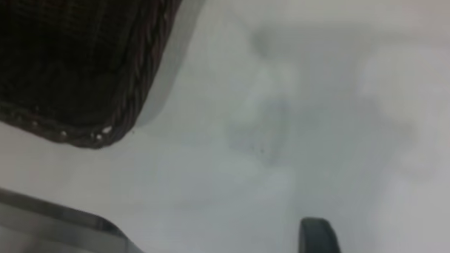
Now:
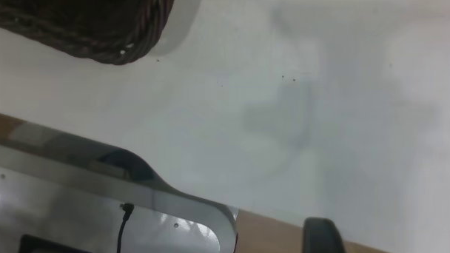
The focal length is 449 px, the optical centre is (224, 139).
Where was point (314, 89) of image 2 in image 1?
[281, 160]
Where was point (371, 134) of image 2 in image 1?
[336, 203]
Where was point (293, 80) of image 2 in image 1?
[262, 152]
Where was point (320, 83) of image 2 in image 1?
[287, 155]
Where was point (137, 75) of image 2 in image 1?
[112, 146]
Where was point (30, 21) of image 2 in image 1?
[10, 109]
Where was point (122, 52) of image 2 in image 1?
[99, 137]
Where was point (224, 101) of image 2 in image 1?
[197, 171]
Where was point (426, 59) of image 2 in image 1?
[384, 135]
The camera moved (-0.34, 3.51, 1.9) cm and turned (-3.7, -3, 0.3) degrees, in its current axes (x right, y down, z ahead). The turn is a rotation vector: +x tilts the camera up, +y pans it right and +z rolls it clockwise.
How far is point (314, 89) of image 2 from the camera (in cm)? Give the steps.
In image 1: (281, 160)
Lens distortion: small
With the camera's turn undone = (281, 160) rotated by (3.7, 3, -0.3) degrees = (305, 131)
Disparity in y = 131 - 89 = 42 px
Pixels from centre = 131 - 139 = -8 px
Depth = (focal length · move down - pixels from centre · move ahead) / disparity = (449 · 3.51 - (-8) · 1.9) / 42 = (1575.99 - (-15.2)) / 42 = 1591.19 / 42 = 37.9 cm
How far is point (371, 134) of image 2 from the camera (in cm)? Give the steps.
In image 1: (336, 203)
Lens distortion: small
With the camera's turn undone = (336, 203) rotated by (3.7, 3, -0.3) degrees = (361, 174)
Disparity in y = 174 - 134 = 40 px
Pixels from centre = 174 - 139 = 35 px
Depth = (focal length · move down - pixels from centre · move ahead) / disparity = (449 · 3.51 - 35 · 1.9) / 40 = (1575.99 - 66.5) / 40 = 1509.49 / 40 = 37.7 cm
